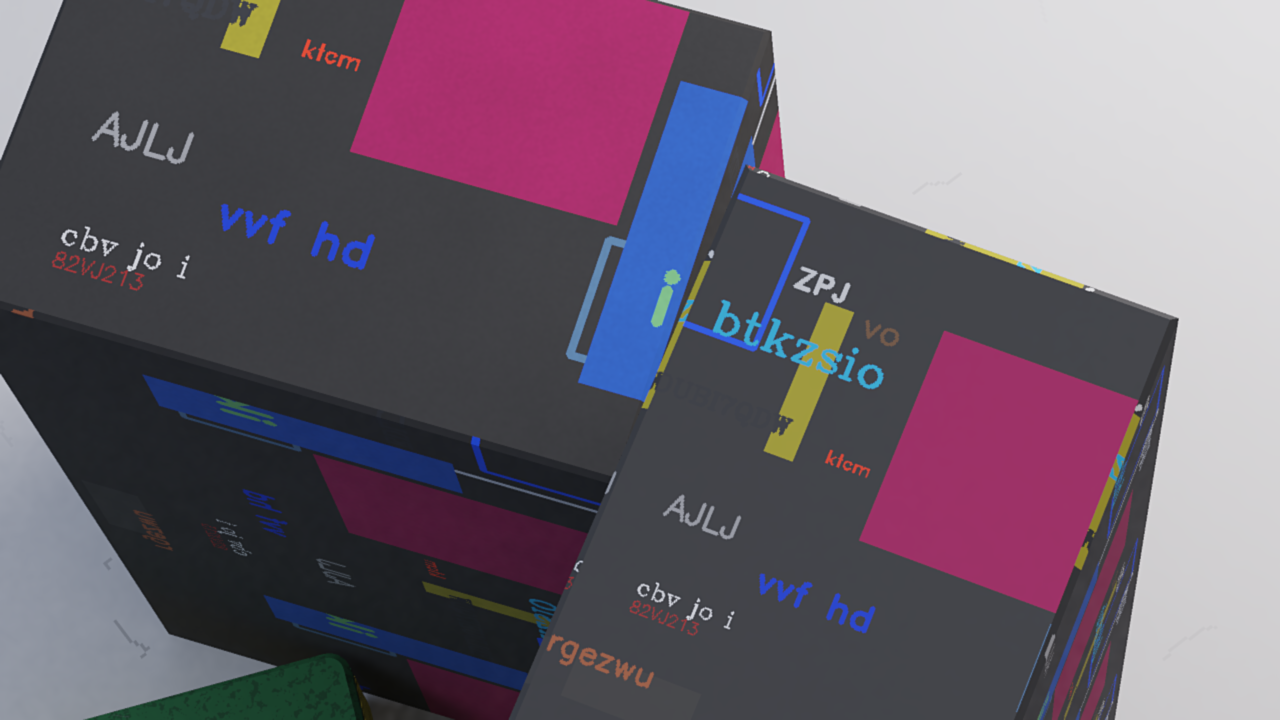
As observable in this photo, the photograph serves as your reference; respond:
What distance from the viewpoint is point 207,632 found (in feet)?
2.314

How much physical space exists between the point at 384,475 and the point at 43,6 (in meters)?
0.212

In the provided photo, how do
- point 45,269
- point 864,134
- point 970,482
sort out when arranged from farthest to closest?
point 864,134 → point 45,269 → point 970,482

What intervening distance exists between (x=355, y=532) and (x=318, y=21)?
83 mm

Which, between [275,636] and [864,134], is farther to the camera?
[864,134]

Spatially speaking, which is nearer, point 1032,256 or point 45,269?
point 45,269

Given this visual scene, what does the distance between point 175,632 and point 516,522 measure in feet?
0.503

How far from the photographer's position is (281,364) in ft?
1.804

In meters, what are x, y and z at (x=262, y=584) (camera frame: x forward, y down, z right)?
(0.659, 0.035, -0.059)

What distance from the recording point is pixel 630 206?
0.554 m

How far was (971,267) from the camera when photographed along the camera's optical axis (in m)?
0.461

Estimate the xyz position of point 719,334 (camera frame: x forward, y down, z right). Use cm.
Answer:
(46.0, -0.3, 0.9)

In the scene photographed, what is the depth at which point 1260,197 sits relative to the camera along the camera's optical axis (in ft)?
2.395

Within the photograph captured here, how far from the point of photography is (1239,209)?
730 mm

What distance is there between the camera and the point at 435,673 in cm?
68.0

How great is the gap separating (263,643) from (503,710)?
4.3 centimetres

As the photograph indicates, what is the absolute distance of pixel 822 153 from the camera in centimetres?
73.8

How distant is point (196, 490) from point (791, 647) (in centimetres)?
18.6

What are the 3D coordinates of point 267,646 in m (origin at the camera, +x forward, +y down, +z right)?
(0.701, 0.047, -0.062)

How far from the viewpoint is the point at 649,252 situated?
0.551 meters

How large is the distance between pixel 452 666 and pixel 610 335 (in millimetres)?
136

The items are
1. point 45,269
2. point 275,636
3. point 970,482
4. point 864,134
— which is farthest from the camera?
point 864,134
